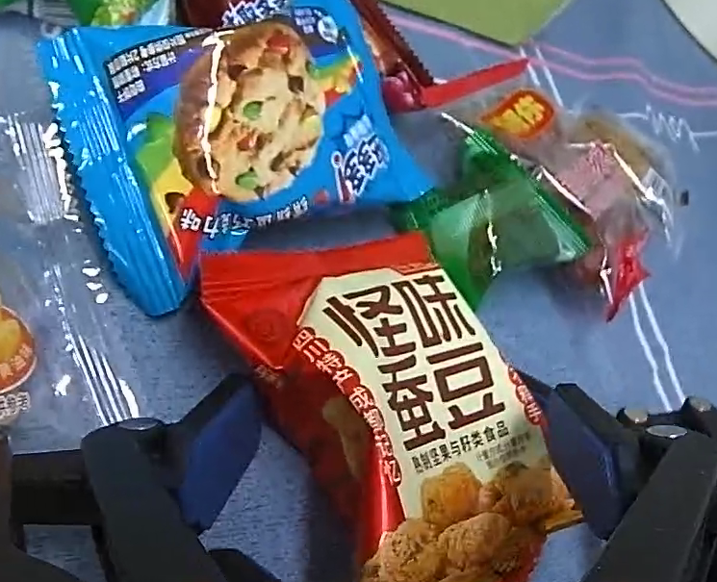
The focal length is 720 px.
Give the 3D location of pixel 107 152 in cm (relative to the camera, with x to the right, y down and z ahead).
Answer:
(-5.8, -3.1, 15.7)

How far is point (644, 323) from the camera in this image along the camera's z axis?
27.7 centimetres

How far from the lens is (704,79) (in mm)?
486

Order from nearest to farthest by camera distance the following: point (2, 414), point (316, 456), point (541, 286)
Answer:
point (2, 414) < point (316, 456) < point (541, 286)

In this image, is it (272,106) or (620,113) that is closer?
(272,106)

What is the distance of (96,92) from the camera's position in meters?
0.16

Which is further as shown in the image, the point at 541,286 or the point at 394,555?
the point at 541,286

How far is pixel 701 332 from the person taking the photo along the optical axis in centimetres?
29.9

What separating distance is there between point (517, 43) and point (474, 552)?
0.855 ft

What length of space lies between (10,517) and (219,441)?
0.05 m

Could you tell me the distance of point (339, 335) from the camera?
0.484 ft

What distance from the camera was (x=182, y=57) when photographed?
0.16 metres

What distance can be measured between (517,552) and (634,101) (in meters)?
0.31

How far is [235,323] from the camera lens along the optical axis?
0.497ft

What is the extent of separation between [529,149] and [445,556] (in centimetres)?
15.2

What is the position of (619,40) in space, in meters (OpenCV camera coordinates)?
(0.167, -0.160, 0.420)

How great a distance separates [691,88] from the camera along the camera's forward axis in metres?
0.46

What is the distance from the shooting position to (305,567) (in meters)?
0.16

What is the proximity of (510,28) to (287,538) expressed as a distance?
0.26m

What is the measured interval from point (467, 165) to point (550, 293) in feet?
0.19

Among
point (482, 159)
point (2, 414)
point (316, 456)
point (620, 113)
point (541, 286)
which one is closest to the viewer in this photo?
point (2, 414)

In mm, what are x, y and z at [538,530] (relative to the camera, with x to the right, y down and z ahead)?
(39, 54, 152)

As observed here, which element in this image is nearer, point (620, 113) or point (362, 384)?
point (362, 384)
